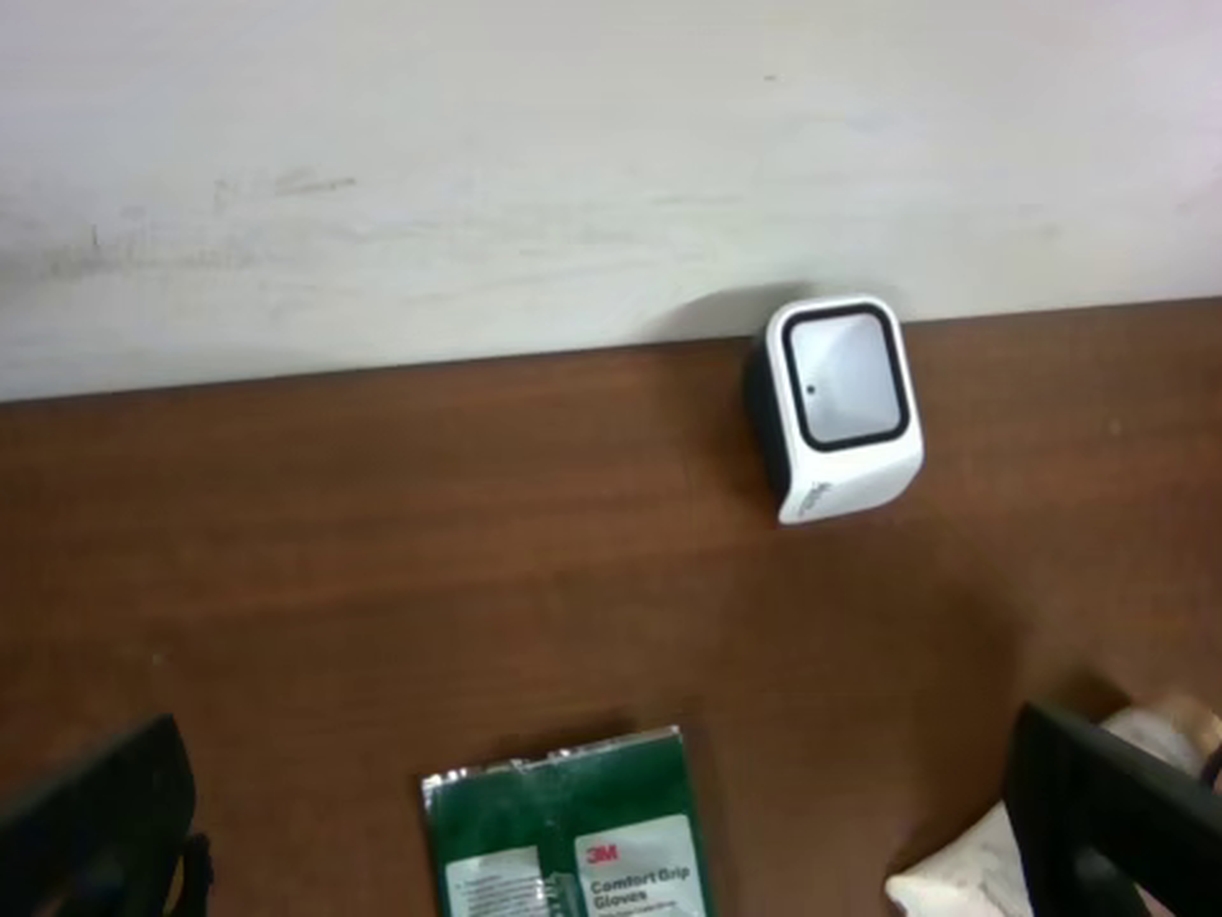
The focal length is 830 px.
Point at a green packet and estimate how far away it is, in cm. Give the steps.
Pixel: (563, 831)
Edges: (433, 867), (697, 821)
Size in pixels = sqrt((697 - 433)^2 + (867 - 821)^2) = 268 px
Real size: about 14.1 cm
Depth = focal length * real size / size in pixels = 830 * 14.1 / 268 = 43.7 cm
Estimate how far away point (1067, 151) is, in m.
0.459
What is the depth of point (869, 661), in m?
0.510
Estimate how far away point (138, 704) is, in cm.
44.9
